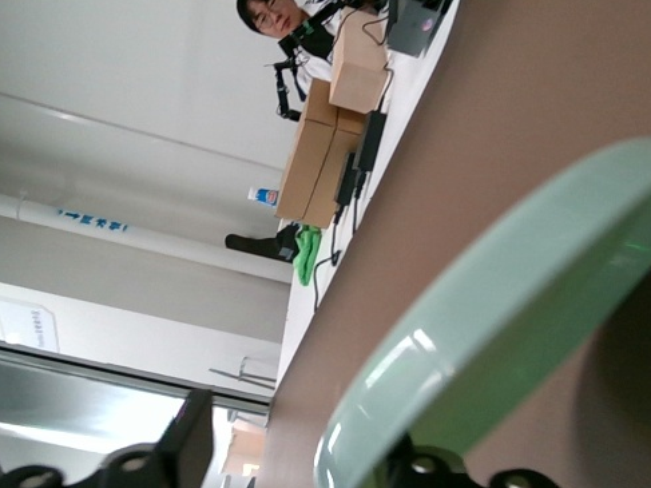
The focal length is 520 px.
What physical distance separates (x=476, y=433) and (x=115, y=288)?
304.2 centimetres

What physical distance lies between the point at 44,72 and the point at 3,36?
23.7 centimetres

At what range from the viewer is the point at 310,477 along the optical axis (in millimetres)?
769

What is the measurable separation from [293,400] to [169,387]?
0.46m

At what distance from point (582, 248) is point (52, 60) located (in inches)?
116.41

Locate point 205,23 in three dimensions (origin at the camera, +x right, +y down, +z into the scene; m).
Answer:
(-0.564, -1.034, 2.375)

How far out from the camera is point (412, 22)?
70.9cm

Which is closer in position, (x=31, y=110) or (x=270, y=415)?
(x=270, y=415)

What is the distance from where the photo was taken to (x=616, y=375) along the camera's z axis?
0.24 meters

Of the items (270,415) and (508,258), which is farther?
(270,415)

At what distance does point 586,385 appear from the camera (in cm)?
25.6

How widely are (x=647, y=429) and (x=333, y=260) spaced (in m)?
0.80

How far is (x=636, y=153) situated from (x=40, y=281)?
3.24 metres

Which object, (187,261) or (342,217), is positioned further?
(187,261)

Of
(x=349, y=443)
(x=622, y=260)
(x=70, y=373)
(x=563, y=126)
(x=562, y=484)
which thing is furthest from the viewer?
(x=70, y=373)

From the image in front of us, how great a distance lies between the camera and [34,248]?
2990mm

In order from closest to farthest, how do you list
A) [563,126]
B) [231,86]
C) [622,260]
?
1. [622,260]
2. [563,126]
3. [231,86]

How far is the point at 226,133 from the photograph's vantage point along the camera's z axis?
8.949 ft

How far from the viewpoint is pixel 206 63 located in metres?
2.50

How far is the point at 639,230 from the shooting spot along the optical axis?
0.20m

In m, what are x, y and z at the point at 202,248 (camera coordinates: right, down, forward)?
(-0.729, 0.022, 3.074)

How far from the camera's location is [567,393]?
26.9 centimetres

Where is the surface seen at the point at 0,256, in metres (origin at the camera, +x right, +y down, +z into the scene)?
(-1.850, 0.068, 2.926)
